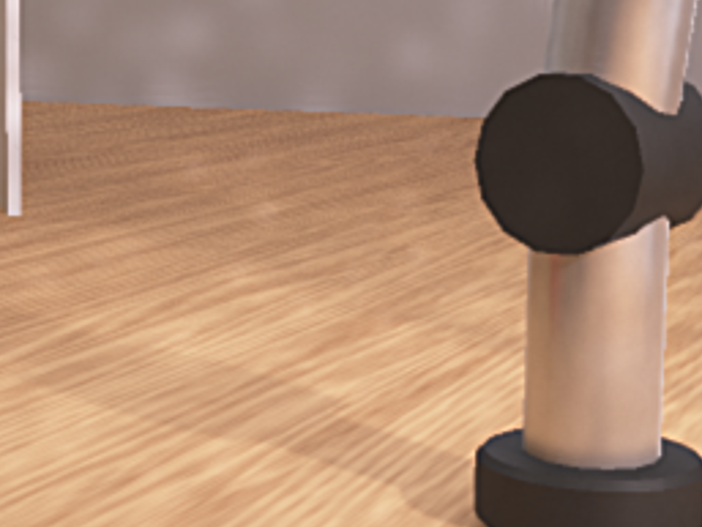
How far into the scene is point x=659, y=312, counting from the camera? Report lengths in m. No need to be exact. Format: JSON

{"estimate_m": 0.81}

How far into the scene is point x=566, y=492, counting from the camera? Report lengths in m. No need to be exact. Format: JSON

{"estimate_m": 0.79}

How far into the scene is point x=293, y=181, counting from the camera? Report lengths in m. No need to be exact. Format: JSON

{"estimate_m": 2.31}

How far into the scene is point x=561, y=331, counting from the camera? Report lengths in m. No need to be exact. Format: JSON

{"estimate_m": 0.80}

How far into the scene is point x=506, y=383, counting from the camera? Report lengths in m. No need to be exact. Format: JSON

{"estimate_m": 1.14}

How far into the scene is point x=656, y=501, counting from the camera? Report lengths in m. No need to be exact. Format: JSON

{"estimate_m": 0.79}

